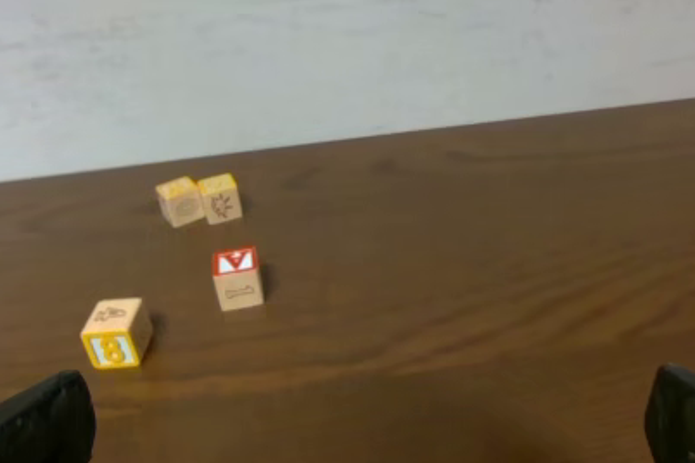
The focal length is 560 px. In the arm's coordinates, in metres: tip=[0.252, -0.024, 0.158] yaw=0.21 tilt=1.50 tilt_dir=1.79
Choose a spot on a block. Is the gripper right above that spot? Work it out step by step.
Block: pixel (114, 334)
Spot straight below the gripper: below the image
Error right in the image ≈ -0.160 m
Error up in the image ≈ 0.190 m
Image right, in the arm's axes = (cos(yaw), sin(yaw)) = (cos(0.21), sin(0.21)) = (0.978, 0.208)
Image up, in the arm's axes = (-sin(yaw), cos(yaw)) = (-0.208, 0.978)
Move = error right * image right + error up * image up = -0.160 * (0.978, 0.208) + 0.190 * (-0.208, 0.978) = (-0.196, 0.153) m
Target = tip + move = (0.252, -0.024) + (-0.196, 0.153) = (0.056, 0.129) m
Length of the move = sqrt((-0.196)^2 + 0.153^2) = 0.249 m
Lined up (within 0.02 m)? 0.249 >= 0.02, so no
